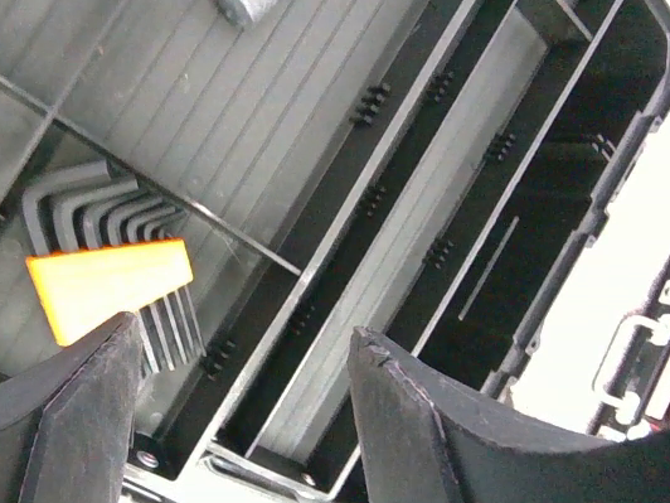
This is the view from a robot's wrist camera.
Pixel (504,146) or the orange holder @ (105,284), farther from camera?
pixel (504,146)
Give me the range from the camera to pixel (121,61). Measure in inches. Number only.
6.7
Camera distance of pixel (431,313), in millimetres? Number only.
294
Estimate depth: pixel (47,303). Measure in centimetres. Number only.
15.8
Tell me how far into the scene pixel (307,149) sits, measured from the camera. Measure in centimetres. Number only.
20.8
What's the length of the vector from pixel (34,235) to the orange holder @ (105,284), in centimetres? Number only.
2.6
